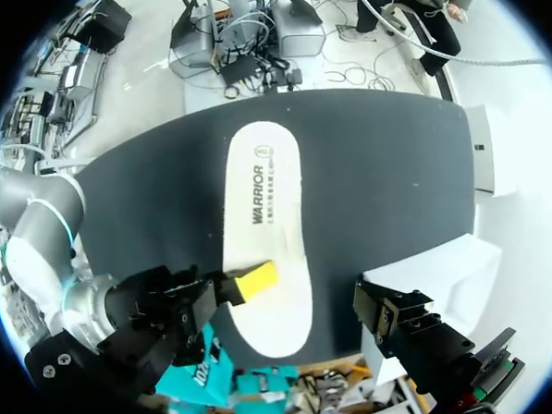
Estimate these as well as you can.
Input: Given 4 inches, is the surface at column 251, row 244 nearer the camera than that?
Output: No
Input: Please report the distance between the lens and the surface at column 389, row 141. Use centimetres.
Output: 32.6 centimetres
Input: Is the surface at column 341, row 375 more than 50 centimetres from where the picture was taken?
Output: Yes
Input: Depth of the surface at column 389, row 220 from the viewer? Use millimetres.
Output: 354 millimetres
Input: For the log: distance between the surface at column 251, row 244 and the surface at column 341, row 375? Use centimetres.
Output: 198.4 centimetres
